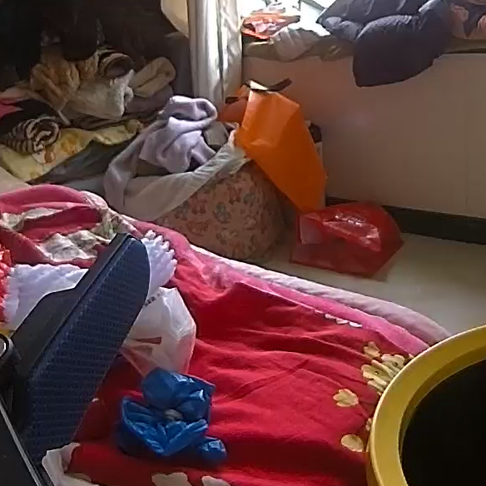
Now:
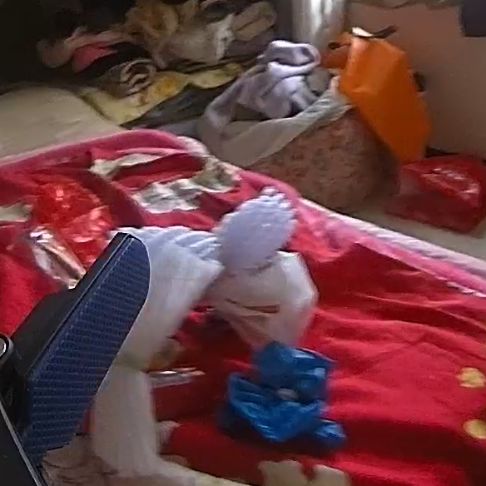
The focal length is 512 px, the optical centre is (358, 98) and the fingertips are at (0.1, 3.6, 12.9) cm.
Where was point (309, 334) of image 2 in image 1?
[192, 363]
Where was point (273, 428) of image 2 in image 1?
[161, 444]
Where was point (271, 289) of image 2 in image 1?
[154, 322]
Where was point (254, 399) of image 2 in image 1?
[143, 419]
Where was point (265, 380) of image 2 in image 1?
[153, 402]
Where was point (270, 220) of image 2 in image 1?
[152, 260]
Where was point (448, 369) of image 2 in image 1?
[324, 391]
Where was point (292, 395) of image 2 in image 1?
[177, 415]
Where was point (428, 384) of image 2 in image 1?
[304, 404]
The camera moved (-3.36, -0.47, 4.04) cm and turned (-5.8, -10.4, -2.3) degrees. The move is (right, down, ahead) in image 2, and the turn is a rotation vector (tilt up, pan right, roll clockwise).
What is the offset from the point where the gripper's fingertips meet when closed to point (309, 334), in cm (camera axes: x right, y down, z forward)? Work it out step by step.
Same point in image 1: (192, 363)
Lens distortion: too large to triangulate
Depth by eye: about 35.0 cm
Right of the camera: about -3.7 cm
Down from the camera: about 17.5 cm
Offset = (right, down, depth) - fingertips = (-3.7, 17.5, 35.0) - (0.1, 3.6, 12.9) = (-3.8, 13.9, 22.1) cm
Would closing now pinch that exact spot? no
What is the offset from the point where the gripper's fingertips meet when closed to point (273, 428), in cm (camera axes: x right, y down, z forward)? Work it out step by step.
Same point in image 1: (161, 444)
Lens distortion: too large to triangulate
Depth by eye: about 24.3 cm
Right of the camera: about -4.8 cm
Down from the camera: about 18.7 cm
Offset = (right, down, depth) - fingertips = (-4.8, 18.7, 24.3) - (0.1, 3.6, 12.9) = (-4.9, 15.1, 11.4) cm
Would closing now pinch that exact spot? no
